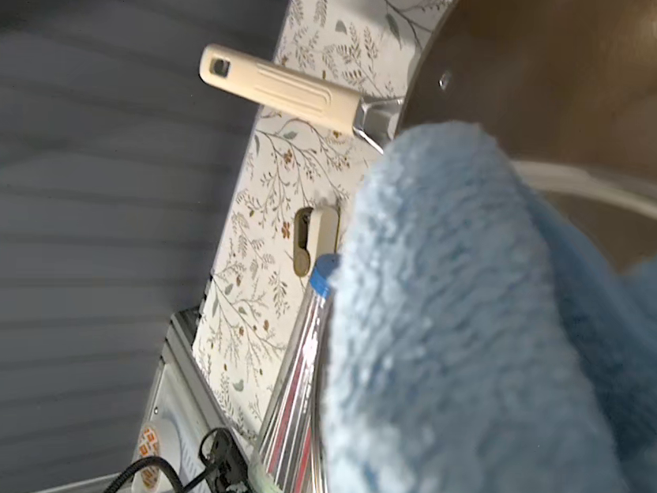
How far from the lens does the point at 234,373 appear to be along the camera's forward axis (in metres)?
0.707

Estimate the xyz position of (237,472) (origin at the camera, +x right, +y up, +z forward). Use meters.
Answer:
(-0.095, -0.240, 0.662)

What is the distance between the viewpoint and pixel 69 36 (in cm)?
62.2

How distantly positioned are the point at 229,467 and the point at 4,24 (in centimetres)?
49.1

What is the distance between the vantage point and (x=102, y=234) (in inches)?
29.27

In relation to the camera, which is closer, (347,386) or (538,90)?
(347,386)

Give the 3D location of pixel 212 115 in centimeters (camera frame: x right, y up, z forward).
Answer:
(-13.9, 15.7, 72.3)

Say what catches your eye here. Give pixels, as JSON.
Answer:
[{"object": "cloth", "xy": [617, 456]}]

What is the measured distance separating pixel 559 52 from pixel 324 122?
170 millimetres

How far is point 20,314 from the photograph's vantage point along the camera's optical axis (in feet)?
2.458

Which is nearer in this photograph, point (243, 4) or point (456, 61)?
point (456, 61)

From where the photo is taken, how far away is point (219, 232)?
0.812m

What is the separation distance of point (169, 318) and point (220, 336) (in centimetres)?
13.1

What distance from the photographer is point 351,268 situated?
0.068 metres

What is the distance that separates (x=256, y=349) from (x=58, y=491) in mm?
447

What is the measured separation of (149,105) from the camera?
68.9 centimetres

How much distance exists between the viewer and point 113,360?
0.839 m

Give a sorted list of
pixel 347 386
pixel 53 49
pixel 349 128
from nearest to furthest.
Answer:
pixel 347 386 < pixel 349 128 < pixel 53 49
